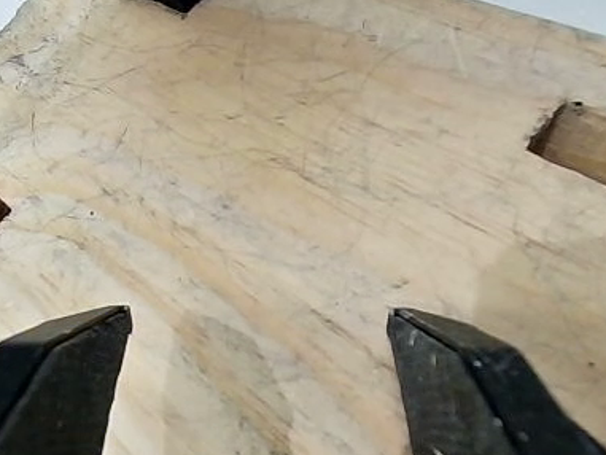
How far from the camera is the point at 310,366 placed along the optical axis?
0.334 feet

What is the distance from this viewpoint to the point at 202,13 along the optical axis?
0.16 m

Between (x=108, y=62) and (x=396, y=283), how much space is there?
0.12 meters

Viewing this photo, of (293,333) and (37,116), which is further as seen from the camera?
(37,116)

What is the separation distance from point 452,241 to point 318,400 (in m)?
0.05

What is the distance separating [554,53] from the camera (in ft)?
0.41

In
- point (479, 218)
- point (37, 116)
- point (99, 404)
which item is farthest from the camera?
point (37, 116)

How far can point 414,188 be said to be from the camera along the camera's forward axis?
0.387ft

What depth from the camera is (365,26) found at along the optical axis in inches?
5.61

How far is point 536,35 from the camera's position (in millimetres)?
129

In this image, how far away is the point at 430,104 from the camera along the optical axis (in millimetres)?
127

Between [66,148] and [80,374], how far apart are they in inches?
3.70

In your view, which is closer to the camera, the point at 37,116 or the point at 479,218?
the point at 479,218

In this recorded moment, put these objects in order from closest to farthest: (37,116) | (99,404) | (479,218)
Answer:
1. (99,404)
2. (479,218)
3. (37,116)

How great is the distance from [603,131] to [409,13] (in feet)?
0.19

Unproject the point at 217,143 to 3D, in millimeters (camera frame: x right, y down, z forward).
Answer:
(-24, -22, 135)

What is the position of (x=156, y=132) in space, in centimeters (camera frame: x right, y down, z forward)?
(-4.2, -2.7, 14.2)

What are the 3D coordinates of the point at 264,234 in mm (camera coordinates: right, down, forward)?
(-10, 2, 119)

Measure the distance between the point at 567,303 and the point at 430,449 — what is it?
4.5 cm

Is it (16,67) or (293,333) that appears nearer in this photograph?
(293,333)

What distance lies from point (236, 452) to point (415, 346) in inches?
1.76

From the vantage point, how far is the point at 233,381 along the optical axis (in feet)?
0.34

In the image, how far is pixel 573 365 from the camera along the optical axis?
0.09 m
